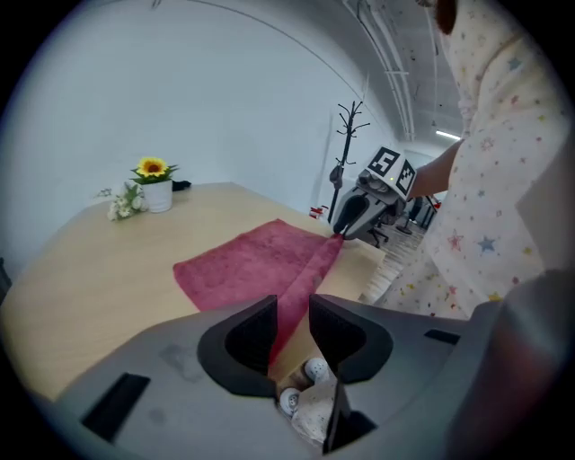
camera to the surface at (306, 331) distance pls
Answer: Roughly 127 mm.
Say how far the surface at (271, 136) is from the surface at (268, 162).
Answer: It's about 215 mm.
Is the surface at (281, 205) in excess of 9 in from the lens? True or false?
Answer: true
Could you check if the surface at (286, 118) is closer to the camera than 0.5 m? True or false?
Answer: false
